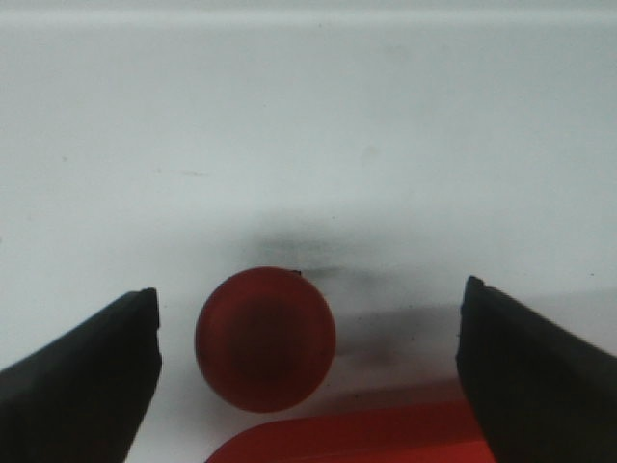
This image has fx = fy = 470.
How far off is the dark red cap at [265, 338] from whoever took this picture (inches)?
Approximately 5.1 in.
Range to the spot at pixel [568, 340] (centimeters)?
It's 8.1 cm away.
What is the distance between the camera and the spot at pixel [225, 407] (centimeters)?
Roughly 19.7 cm.
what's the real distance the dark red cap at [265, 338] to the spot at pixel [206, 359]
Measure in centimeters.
I'd say 1.7 cm.
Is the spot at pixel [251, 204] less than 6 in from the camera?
no
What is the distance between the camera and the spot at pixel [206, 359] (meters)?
Estimated at 0.129 m.
